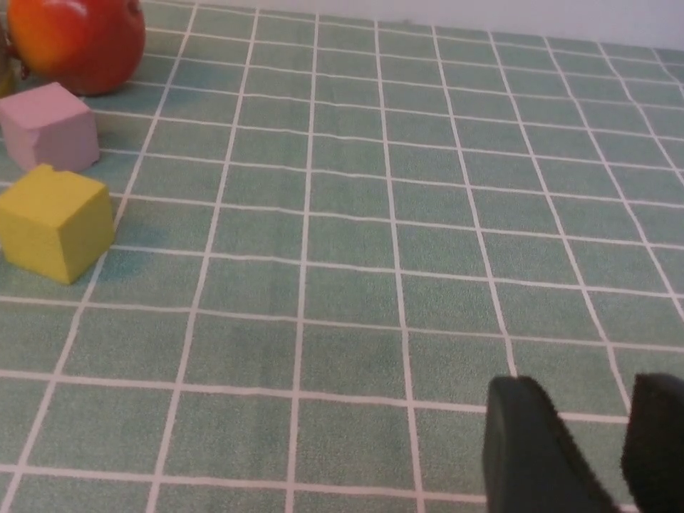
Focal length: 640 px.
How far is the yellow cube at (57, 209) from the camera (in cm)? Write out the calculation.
Actual span ≈ 4.9 cm
Edges: (34, 271), (71, 172)
Span in pixels = sqrt((71 - 34)^2 + (271 - 172)^2) = 106 px
Depth = focal length * actual span / span in pixels = 640 * 4.9 / 106 = 29.6 cm
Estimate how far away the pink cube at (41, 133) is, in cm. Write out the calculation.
Actual span ≈ 4.9 cm
Edges: (5, 143), (94, 120)
Span in pixels = sqrt((94 - 5)^2 + (143 - 120)^2) = 92 px
Depth = focal length * actual span / span in pixels = 640 * 4.9 / 92 = 34.1 cm
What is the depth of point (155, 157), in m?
0.373
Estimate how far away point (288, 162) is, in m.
0.384
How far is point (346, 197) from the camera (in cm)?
36.5
